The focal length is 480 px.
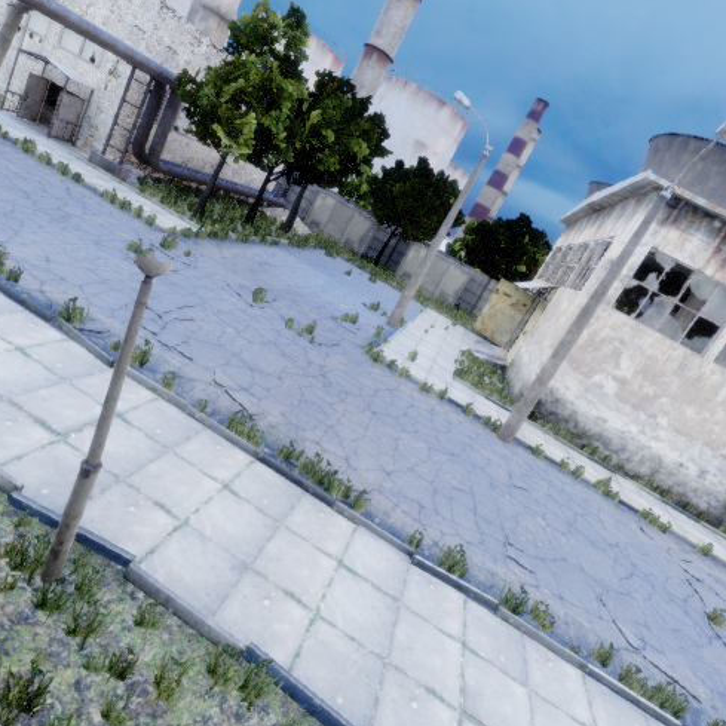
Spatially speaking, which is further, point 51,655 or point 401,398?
point 401,398

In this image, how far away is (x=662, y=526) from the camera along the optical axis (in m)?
15.1

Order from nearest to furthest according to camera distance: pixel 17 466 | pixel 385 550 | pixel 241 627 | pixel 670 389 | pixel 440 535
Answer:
pixel 241 627
pixel 17 466
pixel 385 550
pixel 440 535
pixel 670 389

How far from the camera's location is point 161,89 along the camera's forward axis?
21978mm

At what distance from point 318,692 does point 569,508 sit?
9.96 metres

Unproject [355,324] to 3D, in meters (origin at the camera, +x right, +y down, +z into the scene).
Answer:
(-0.29, -1.63, 19.16)

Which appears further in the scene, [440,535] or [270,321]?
[270,321]

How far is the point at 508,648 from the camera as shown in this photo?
283 inches

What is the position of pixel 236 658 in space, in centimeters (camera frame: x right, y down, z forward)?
(-127, 295, 505)

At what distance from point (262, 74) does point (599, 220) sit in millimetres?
17589

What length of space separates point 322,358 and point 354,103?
21165mm

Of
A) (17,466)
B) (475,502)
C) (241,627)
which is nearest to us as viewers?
(241,627)

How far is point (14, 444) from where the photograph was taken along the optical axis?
19.7 feet

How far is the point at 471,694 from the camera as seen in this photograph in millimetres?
6122

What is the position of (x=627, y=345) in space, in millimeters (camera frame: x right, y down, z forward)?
(10134, -743, 18023)

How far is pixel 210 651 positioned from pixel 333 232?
36.9 metres

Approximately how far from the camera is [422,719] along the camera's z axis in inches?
218

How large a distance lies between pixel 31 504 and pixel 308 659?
3.43 meters

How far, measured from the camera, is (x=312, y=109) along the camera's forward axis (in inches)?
867

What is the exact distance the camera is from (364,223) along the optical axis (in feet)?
126

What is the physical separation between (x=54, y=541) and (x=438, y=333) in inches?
922

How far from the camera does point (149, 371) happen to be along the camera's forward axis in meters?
8.87

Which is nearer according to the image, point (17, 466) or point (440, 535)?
point (17, 466)
